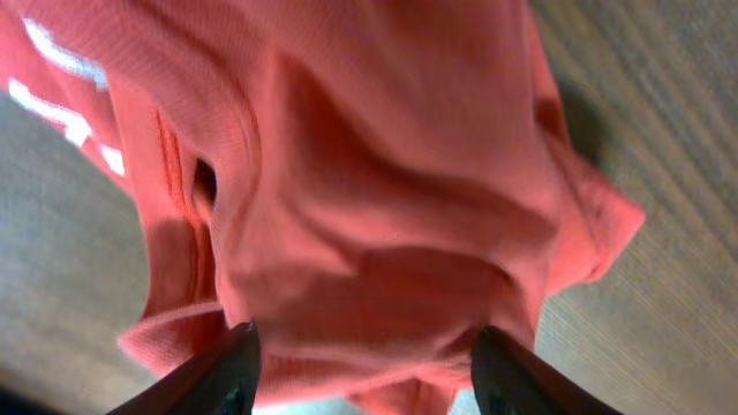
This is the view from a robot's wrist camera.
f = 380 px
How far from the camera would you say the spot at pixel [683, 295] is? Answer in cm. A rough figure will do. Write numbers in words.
nineteen centimetres

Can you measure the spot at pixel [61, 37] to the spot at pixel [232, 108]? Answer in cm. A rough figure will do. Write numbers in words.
five centimetres

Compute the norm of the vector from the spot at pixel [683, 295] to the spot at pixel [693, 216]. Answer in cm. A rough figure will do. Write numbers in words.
five centimetres

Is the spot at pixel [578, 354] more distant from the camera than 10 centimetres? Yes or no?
yes

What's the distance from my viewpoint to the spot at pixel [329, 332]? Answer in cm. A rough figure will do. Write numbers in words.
eleven centimetres

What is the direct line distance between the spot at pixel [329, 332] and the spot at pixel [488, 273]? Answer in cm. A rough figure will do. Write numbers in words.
five centimetres

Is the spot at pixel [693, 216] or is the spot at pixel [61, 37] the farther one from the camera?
the spot at pixel [693, 216]

